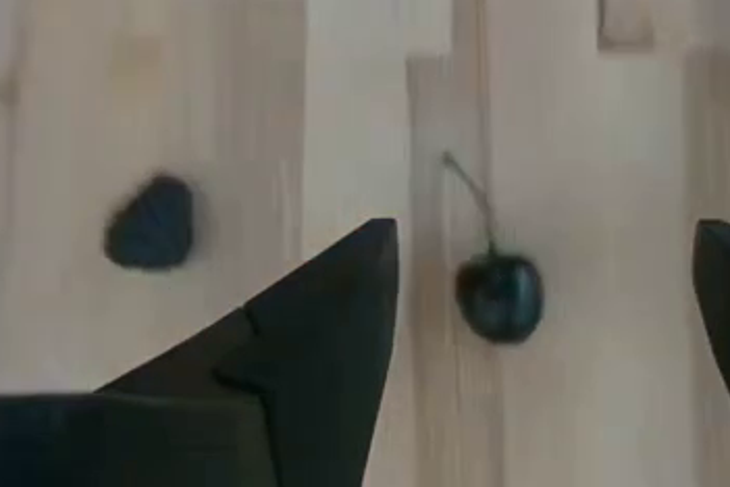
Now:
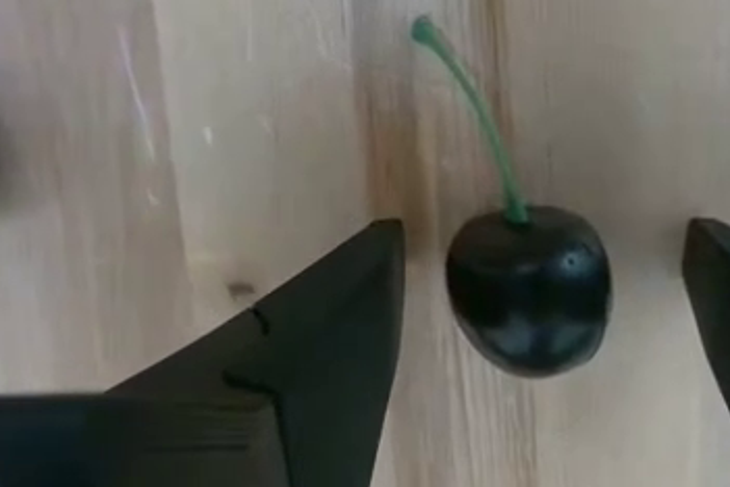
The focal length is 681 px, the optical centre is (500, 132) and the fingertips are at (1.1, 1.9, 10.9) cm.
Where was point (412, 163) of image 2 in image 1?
[437, 235]
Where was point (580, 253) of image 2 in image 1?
[529, 274]
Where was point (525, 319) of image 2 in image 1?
[497, 304]
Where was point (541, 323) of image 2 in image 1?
[506, 306]
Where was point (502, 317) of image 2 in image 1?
[485, 303]
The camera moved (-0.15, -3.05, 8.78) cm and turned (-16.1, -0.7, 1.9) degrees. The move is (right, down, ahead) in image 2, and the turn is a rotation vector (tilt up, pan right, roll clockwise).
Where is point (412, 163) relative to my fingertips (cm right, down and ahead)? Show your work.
In image 1: (437, 235)
Lens distortion: small
With the camera's turn undone = (437, 235) rotated by (16.1, 0.7, -1.9) degrees = (446, 44)
Shift in y = 44 - 163 = -119 px
Pixels from centre = 44 - 132 = -88 px
Depth = (focal length × move down - pixels from centre × move ahead) / shift = (681 × (-3.05) - (-88) × 8.78) / (-119) = (-2077.05 - (-772.64)) / (-119) = -1304.41 / (-119) = 11.0 cm
Right of the camera = (x - centre x) × depth / focal length = (412 - 500) × 11.0 / 681 = -1.4 cm
Down from the camera = (y - centre y) × depth / focal length = (163 - 132) × 11.0 / 681 = 0.5 cm
From the fingertips = (right, down, depth) - fingertips = (-1.4, 0.5, 11.0) - (1.1, 1.9, 10.9) = (-2.5, -1.4, 0.1) cm
Between the fingers? maybe
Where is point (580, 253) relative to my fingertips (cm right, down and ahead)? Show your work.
In image 1: (529, 274)
Lens distortion: small
With the camera's turn undone = (529, 274) rotated by (16.1, 0.7, -1.9) degrees = (538, 79)
Shift in y = 79 - 253 = -174 px
Pixels from centre = 79 - 132 = -53 px
Depth = (focal length × move down - pixels from centre × move ahead) / shift = (681 × (-3.05) - (-53) × 8.78) / (-174) = (-2077.05 - (-465.34)) / (-174) = -1611.71 / (-174) = 9.3 cm
Right of the camera = (x - centre x) × depth / focal length = (580 - 500) × 9.3 / 681 = 1.1 cm
Down from the camera = (y - centre y) × depth / focal length = (253 - 132) × 9.3 / 681 = 1.7 cm
From the fingertips = (right, down, depth) - fingertips = (1.1, 1.7, 9.3) - (1.1, 1.9, 10.9) = (0.0, -0.2, -1.6) cm
Between the fingers? yes
